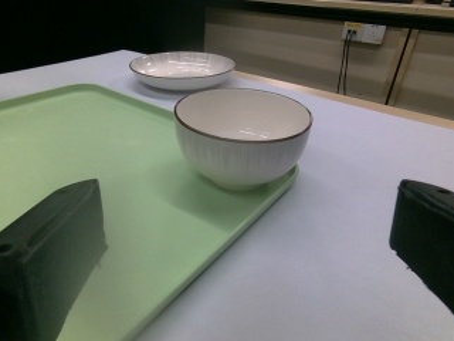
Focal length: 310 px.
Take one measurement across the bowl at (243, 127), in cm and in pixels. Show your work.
Physical span ≈ 9.9 cm
Edges: (178, 139), (307, 139)
Apparent span = 307 − 178 = 129 px
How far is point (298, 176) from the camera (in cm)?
29.5
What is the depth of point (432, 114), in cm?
137.6
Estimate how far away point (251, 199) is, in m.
0.259
